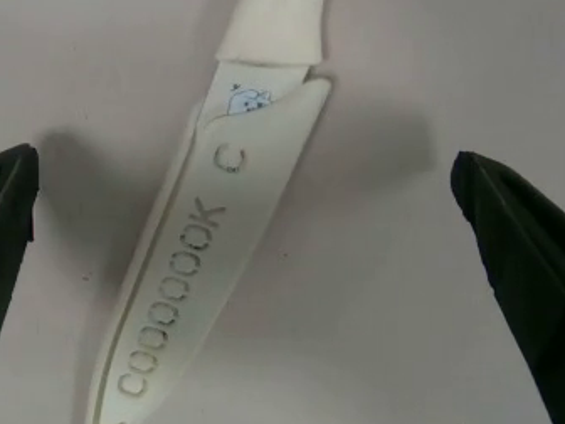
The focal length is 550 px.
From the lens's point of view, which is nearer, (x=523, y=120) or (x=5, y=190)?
(x=5, y=190)

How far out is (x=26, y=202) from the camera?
0.114 m

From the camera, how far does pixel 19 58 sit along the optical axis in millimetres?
143

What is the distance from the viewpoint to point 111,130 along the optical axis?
15.2 centimetres

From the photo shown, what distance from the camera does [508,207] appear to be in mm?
110

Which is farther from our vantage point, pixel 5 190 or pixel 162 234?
pixel 162 234

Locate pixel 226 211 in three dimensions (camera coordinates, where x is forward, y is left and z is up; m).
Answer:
(0.155, 0.016, 0.000)

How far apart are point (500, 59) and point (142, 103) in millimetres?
105

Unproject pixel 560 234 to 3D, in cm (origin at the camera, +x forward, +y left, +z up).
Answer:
(10.3, -4.7, -0.4)

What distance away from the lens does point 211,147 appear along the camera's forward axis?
0.493 ft

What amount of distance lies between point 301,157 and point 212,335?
0.060 m

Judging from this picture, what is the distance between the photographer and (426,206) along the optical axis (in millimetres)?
173

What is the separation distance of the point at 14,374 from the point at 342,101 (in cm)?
12.8

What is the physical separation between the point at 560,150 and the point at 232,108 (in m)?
0.101

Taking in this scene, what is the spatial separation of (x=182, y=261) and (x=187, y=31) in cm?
6.5

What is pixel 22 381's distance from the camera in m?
0.163

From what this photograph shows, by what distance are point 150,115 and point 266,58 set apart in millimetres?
36

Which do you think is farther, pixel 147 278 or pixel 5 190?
pixel 147 278

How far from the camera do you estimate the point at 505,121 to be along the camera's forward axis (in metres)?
0.172

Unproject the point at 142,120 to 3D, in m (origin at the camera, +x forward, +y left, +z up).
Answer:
(0.153, 0.040, 0.026)

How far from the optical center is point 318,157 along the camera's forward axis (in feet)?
0.537
